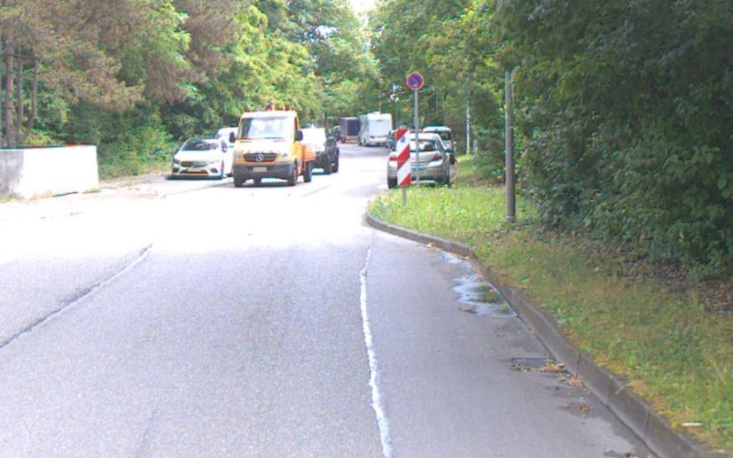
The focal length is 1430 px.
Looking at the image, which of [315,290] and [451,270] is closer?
[315,290]

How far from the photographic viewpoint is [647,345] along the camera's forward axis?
29.7 ft

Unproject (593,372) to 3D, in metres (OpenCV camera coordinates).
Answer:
(1.43, 0.86, 9.22)

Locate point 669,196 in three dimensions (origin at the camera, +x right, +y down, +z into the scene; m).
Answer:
(2.79, -0.30, 13.34)

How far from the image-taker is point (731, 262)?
1242cm

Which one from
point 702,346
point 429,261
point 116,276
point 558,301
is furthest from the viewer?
point 429,261

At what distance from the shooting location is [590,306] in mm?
11188

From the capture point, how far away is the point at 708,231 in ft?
42.2

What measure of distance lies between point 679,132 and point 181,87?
41.1 meters

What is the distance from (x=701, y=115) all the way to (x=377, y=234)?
1063 cm

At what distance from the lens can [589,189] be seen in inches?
698

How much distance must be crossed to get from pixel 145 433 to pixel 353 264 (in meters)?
9.74

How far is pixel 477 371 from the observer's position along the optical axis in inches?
383

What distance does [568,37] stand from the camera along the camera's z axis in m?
14.0

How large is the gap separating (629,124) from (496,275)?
207cm

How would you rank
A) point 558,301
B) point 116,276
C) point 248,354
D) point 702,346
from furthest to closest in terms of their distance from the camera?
point 116,276 > point 558,301 > point 248,354 > point 702,346

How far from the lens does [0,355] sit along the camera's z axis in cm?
1006

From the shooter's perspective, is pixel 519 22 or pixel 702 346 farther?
pixel 519 22

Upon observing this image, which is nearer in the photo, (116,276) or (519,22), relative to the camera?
(519,22)

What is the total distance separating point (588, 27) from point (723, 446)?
7.95 meters

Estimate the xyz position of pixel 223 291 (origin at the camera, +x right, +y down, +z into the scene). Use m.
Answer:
(-1.41, 0.59, 14.13)

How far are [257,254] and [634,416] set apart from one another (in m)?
10.8

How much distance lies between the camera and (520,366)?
10159 millimetres
